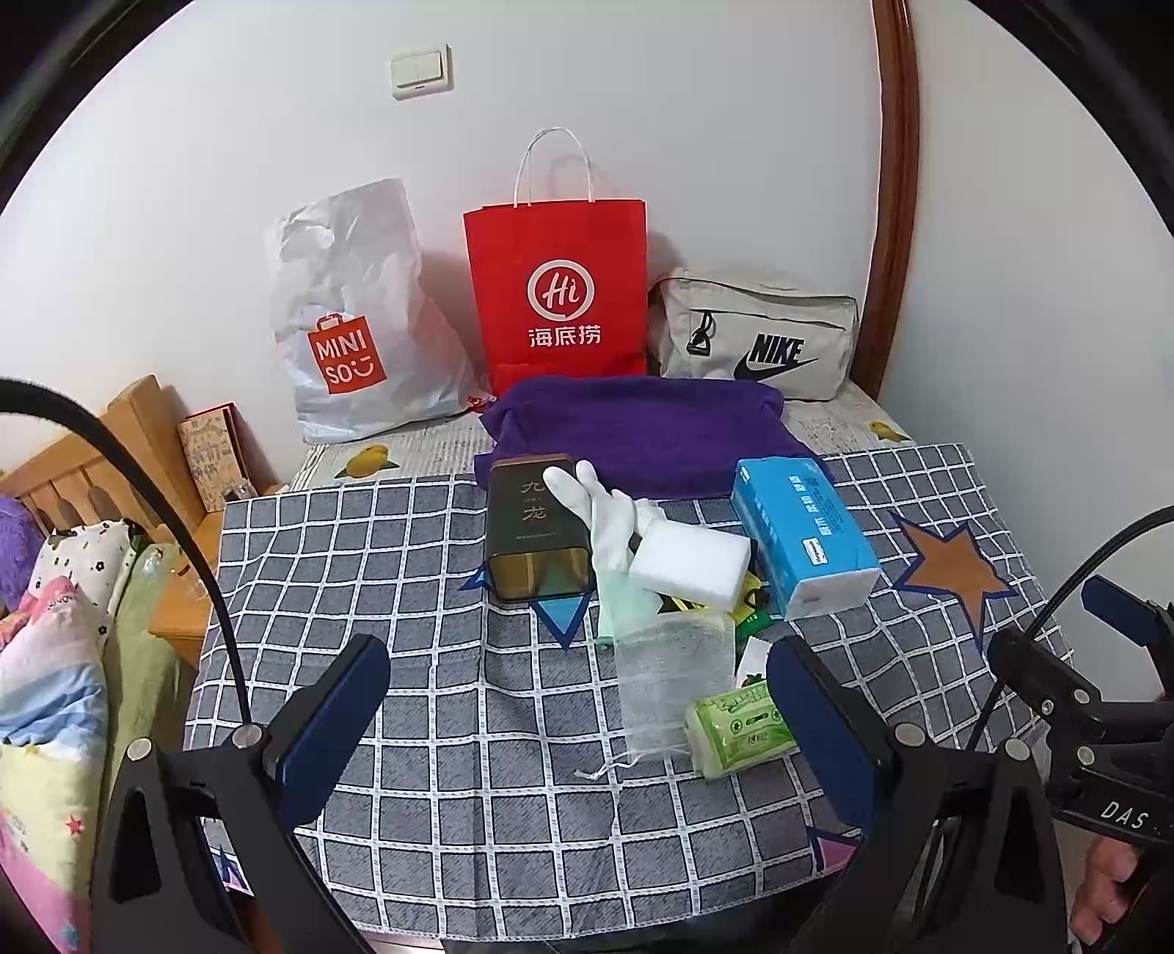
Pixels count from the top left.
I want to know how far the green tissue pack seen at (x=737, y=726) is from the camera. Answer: 250 millimeters.
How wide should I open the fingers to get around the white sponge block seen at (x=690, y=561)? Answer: 55 millimeters.
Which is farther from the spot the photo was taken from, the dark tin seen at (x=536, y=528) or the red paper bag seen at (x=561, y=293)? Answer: The red paper bag.
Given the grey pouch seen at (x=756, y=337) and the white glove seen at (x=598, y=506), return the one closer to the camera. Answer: The white glove.
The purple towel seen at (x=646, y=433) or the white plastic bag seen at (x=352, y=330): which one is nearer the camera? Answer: The white plastic bag.
